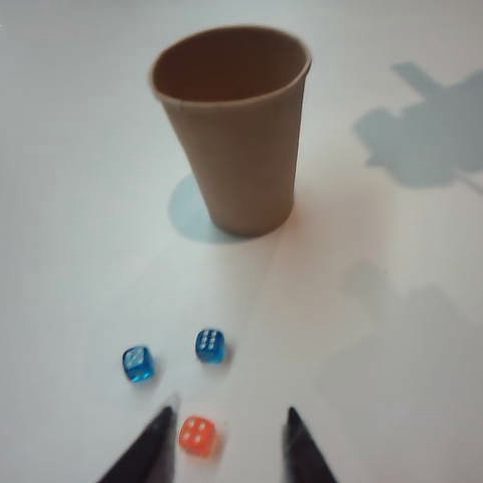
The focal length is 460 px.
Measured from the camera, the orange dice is 19 centimeters away.
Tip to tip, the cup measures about 10 centimeters.
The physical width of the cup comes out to 6 centimeters.
